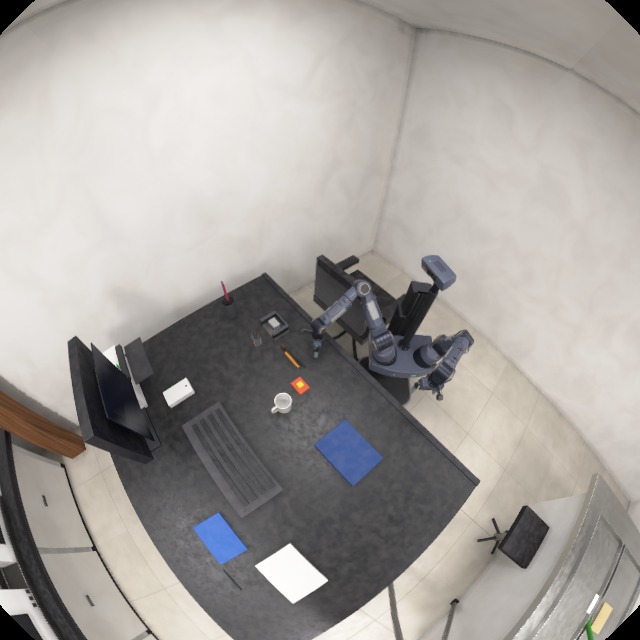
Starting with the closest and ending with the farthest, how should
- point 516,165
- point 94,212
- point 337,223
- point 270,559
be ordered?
point 270,559 < point 94,212 < point 516,165 < point 337,223

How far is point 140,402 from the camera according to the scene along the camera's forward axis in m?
1.200

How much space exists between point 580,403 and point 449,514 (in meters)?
2.474

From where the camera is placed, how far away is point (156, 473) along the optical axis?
1.038m

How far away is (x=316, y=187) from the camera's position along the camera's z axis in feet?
6.937

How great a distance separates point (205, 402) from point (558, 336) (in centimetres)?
319.7

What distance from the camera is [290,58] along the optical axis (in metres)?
1.075

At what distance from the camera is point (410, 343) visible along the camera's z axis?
5.544 ft

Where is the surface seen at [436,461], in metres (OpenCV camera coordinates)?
(0.651, 0.791, 1.193)

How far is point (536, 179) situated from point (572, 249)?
27.09 inches

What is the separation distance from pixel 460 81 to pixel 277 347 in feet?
9.163

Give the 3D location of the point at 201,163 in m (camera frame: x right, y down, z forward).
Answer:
(-0.752, -0.993, 1.311)

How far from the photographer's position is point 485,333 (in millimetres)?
2688

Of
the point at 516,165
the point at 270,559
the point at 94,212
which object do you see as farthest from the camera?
the point at 516,165

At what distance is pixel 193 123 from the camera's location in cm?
108.2

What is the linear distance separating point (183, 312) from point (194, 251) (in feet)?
1.917

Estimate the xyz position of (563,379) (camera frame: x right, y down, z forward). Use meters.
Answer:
(2.761, 0.675, 1.946)

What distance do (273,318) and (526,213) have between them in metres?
2.367

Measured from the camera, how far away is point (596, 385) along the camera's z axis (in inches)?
61.77

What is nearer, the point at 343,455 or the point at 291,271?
the point at 343,455

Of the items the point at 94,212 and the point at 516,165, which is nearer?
the point at 94,212

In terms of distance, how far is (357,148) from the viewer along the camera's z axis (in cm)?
206.3

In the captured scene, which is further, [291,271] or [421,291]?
[291,271]
